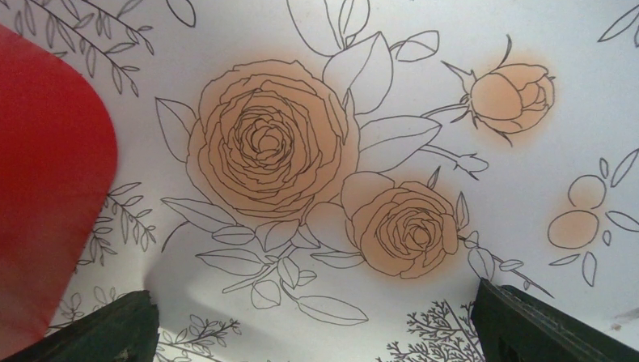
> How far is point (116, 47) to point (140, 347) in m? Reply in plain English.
It's about 0.073 metres.
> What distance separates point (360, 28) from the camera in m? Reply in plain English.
The depth is 0.077 metres.
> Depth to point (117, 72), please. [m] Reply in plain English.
It's about 0.080 metres away.
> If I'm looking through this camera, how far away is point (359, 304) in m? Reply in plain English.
Somewhere near 0.096 metres.
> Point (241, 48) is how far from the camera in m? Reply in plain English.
Roughly 0.078 metres from the viewpoint.
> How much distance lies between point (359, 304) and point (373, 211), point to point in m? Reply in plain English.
Approximately 0.027 metres.
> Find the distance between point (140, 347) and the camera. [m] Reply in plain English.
0.087 metres or so.
